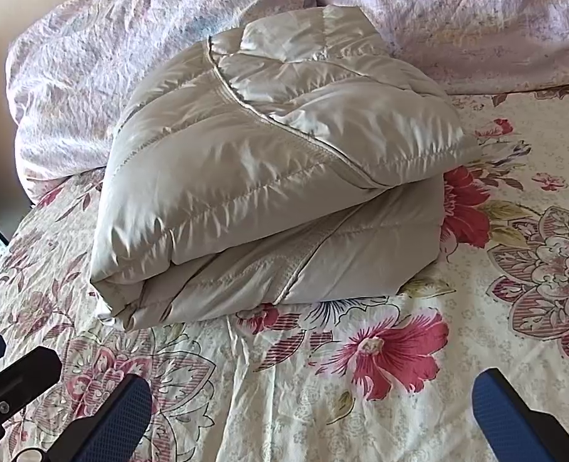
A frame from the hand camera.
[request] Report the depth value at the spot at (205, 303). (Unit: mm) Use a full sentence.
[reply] The range from the camera to the spot at (205, 303) is 258 millimetres.
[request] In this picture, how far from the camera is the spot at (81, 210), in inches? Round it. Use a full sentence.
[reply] From the viewpoint of this photo, the spot at (81, 210) is 21 inches away.
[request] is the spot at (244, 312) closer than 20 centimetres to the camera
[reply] no
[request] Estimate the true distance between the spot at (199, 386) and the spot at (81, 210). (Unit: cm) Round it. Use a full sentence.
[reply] The direct distance between the spot at (199, 386) and the spot at (81, 210) works out to 40 centimetres.
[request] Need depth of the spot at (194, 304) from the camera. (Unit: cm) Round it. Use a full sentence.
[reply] Measured from the camera, the spot at (194, 304) is 26 centimetres away.
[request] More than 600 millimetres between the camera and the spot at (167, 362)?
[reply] no
